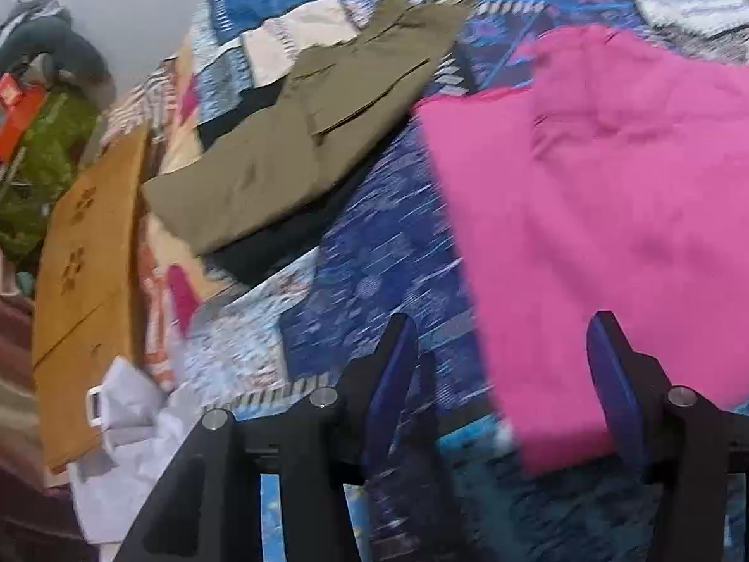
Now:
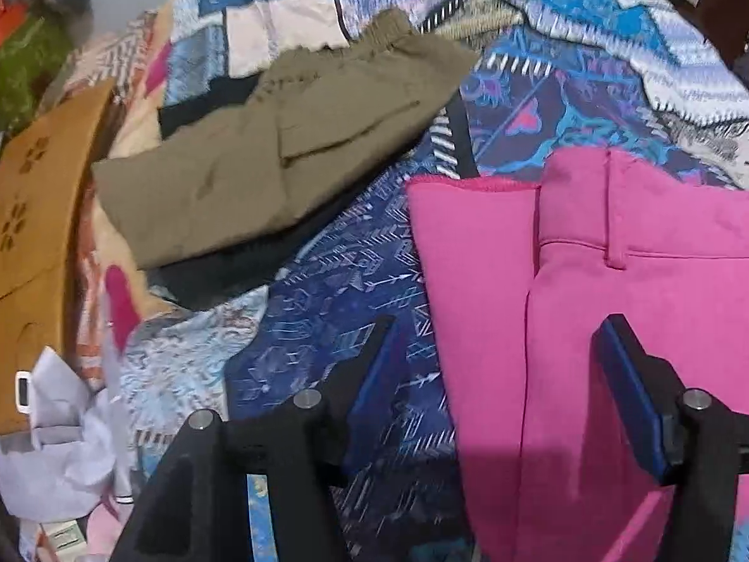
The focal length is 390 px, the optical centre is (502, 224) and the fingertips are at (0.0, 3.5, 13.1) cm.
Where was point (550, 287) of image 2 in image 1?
[546, 162]
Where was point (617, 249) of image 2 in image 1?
[607, 113]
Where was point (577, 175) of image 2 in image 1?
[558, 55]
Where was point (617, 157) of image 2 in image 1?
[595, 31]
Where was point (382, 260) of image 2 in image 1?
[403, 181]
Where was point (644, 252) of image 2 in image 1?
[636, 115]
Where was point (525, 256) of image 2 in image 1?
[525, 146]
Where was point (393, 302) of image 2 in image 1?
[414, 213]
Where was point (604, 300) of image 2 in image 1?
[599, 163]
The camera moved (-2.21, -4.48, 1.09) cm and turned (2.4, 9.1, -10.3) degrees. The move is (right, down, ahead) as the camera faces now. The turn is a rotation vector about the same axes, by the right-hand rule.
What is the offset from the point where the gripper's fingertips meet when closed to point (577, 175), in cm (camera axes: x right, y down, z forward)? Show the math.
Same point in image 1: (558, 55)
Lens distortion: too large to triangulate
Depth ≈ 16.1 cm
Right of the camera = (x − centre x) × depth ÷ focal length = (577 − 502) × 16.1 ÷ 390 = 3.1 cm
Down from the camera = (y − centre y) × depth ÷ focal length = (175 − 224) × 16.1 ÷ 390 = -2.0 cm
Offset = (right, down, depth) − fingertips = (3.1, -2.0, 16.1) − (0.0, 3.5, 13.1) = (3.1, -5.5, 3.0) cm
Between the fingers? no
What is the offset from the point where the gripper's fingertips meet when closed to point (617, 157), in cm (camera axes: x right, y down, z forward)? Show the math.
Same point in image 1: (595, 31)
Lens distortion: too large to triangulate
Depth ≈ 16.1 cm
Right of the camera ≈ 4.9 cm
Down from the camera ≈ -2.9 cm
Offset = (right, down, depth) − fingertips = (4.9, -2.9, 16.1) − (0.0, 3.5, 13.1) = (4.9, -6.4, 3.0) cm
Between the fingers? no
